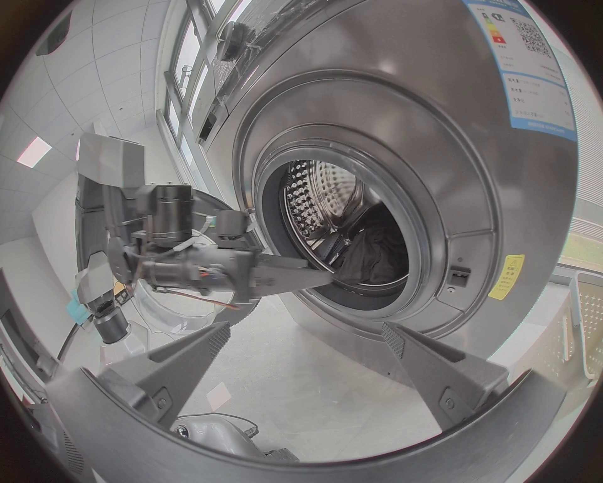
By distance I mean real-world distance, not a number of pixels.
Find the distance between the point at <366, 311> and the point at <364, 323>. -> 1.8 inches.
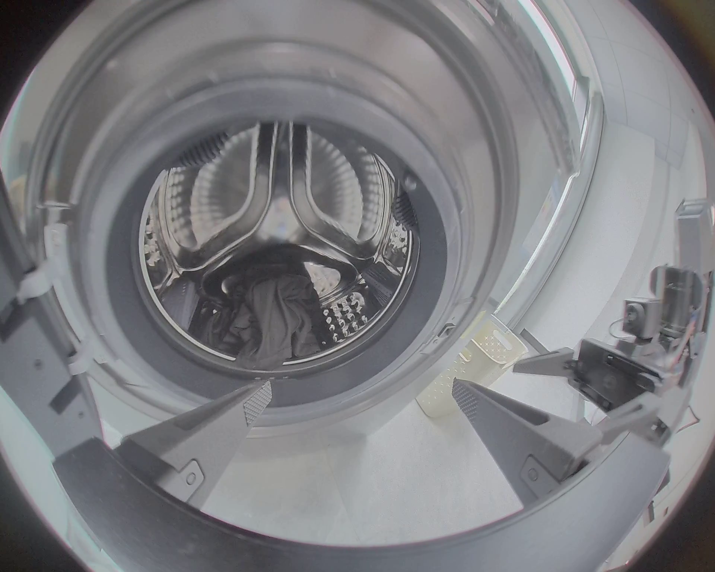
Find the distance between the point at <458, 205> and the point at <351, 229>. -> 13.0 inches.
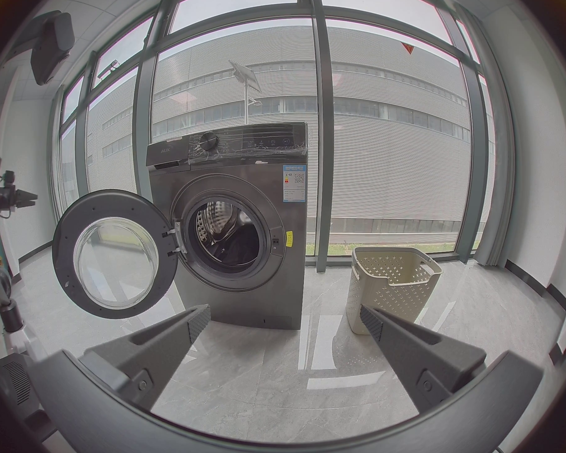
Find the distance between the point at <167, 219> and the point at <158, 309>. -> 24.3 inches.
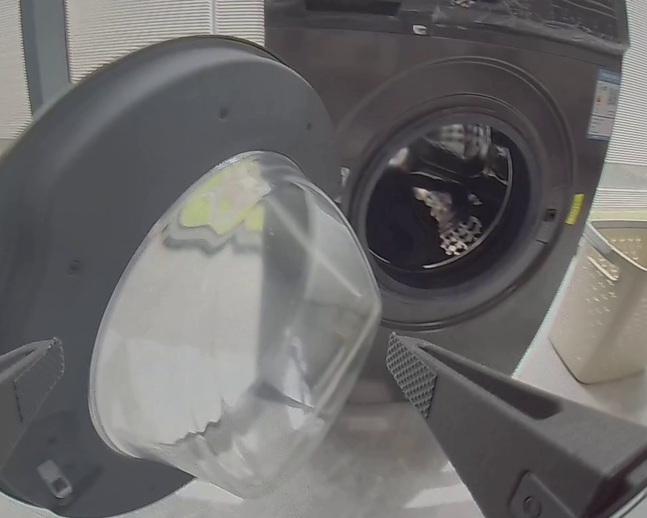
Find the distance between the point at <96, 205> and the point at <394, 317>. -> 22.6 inches.
